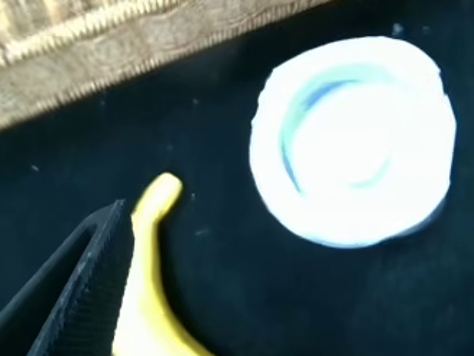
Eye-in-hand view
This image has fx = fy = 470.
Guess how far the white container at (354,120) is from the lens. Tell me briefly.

Estimated at 23.0 cm.

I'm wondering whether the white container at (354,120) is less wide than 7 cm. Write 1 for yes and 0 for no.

0

